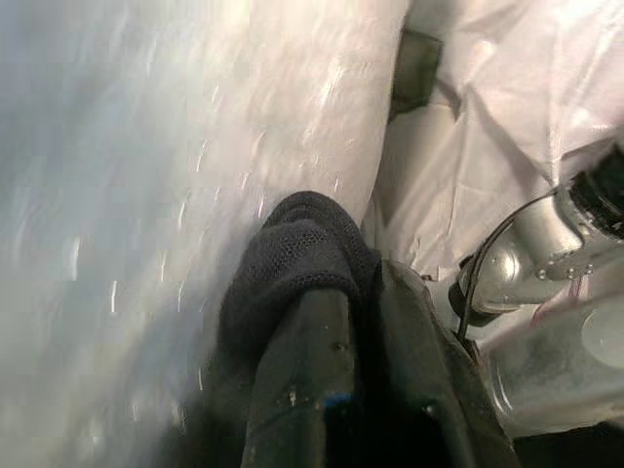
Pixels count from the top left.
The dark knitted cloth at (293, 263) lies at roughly 79 millimetres from the camera.
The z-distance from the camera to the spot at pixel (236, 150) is 95 millimetres.
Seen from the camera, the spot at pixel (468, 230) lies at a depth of 483 millimetres.
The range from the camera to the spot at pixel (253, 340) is 82 millimetres.
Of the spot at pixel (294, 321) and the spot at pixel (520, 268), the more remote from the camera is the spot at pixel (520, 268).
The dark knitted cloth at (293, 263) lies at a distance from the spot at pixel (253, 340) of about 18 millimetres.
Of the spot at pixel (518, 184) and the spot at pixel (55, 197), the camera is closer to the spot at pixel (55, 197).
